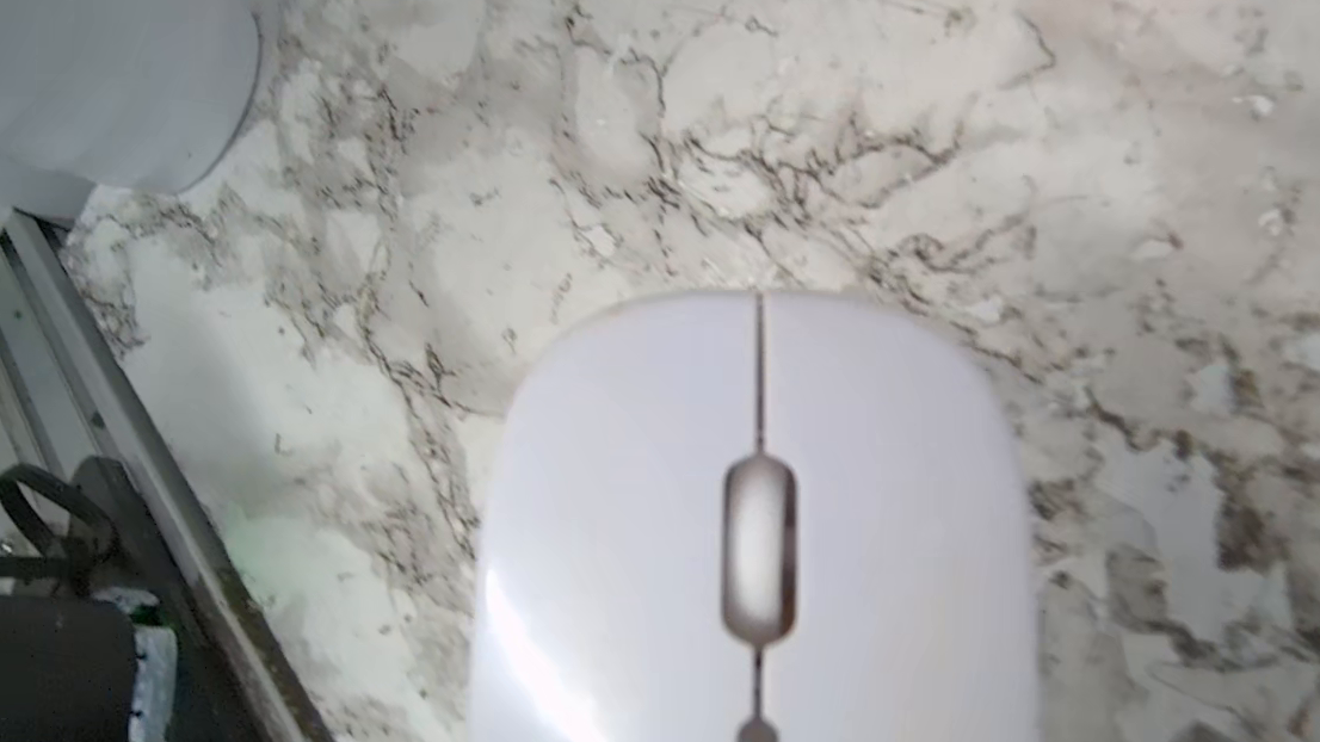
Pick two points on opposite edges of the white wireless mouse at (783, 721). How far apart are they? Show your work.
Actual span ≈ 5.1 cm
Edges: (469, 721), (1038, 721)
Span in pixels = 1038 - 469 = 569 px
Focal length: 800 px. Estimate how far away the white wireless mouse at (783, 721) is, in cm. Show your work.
Distance = focal length × actual span / span in pixels = 800 × 5.1 / 569 = 7.2 cm
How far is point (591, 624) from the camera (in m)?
0.07
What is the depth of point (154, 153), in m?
0.33
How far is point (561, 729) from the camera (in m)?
0.07
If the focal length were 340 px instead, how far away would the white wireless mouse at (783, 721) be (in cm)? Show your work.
Distance = focal length × actual span / span in pixels = 340 × 5.1 / 569 = 3.0 cm
